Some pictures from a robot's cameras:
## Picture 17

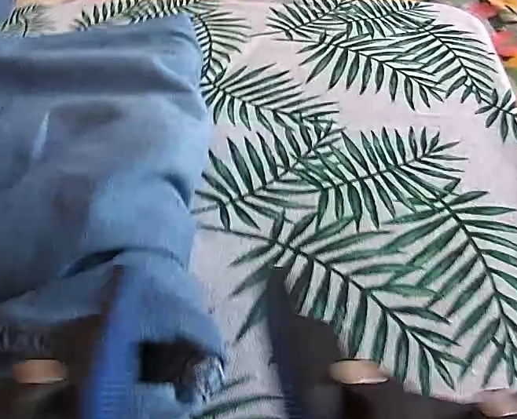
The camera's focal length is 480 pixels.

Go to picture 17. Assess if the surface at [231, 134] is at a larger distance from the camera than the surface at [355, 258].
yes
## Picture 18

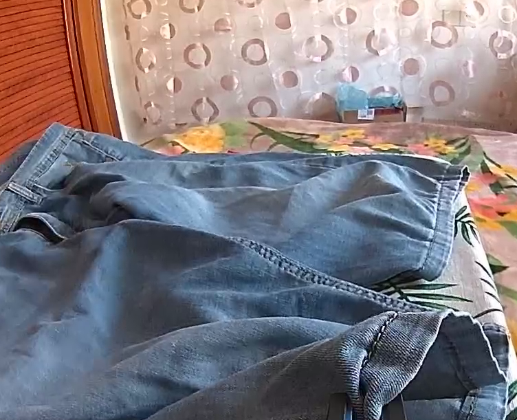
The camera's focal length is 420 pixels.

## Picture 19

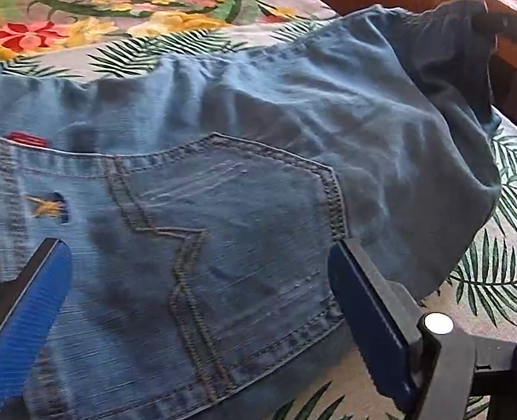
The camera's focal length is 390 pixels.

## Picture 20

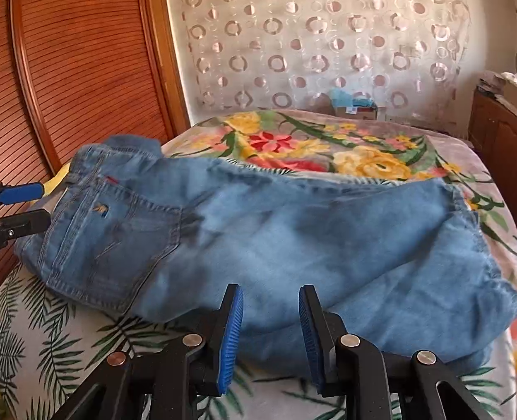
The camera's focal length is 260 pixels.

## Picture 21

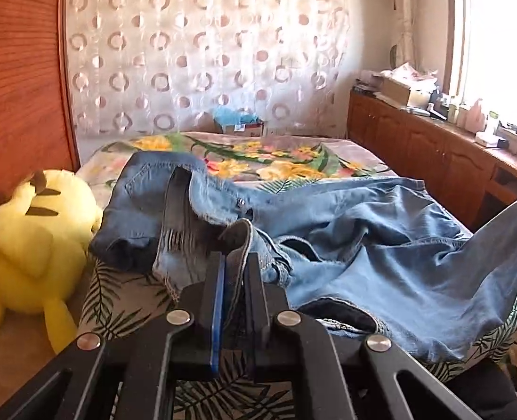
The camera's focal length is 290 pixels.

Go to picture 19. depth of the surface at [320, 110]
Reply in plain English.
Judging by eye, the surface at [320, 110] is 22.8 cm from the camera.
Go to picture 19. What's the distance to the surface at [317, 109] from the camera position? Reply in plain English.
The picture puts the surface at [317, 109] at a depth of 22.9 cm.
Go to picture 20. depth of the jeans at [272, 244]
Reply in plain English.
The jeans at [272, 244] are at a depth of 21.0 cm.
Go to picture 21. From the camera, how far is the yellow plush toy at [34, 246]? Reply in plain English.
The distance from the camera to the yellow plush toy at [34, 246] is 42.1 cm.
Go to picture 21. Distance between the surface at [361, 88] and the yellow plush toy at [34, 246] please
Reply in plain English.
The surface at [361, 88] and the yellow plush toy at [34, 246] sit about 239.6 cm from each other.
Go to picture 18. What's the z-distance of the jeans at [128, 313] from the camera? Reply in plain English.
From where the picture was taken, the jeans at [128, 313] are about 26.4 cm away.
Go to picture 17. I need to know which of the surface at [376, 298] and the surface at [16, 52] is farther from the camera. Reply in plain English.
From the camera's viewpoint, the farther of the surface at [376, 298] and the surface at [16, 52] is the surface at [16, 52].
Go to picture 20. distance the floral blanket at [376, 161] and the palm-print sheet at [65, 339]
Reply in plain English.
Taking depth into account, the floral blanket at [376, 161] and the palm-print sheet at [65, 339] are 98.7 cm apart.
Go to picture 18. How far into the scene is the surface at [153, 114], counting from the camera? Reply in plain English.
The surface at [153, 114] is at a depth of 237.8 cm.
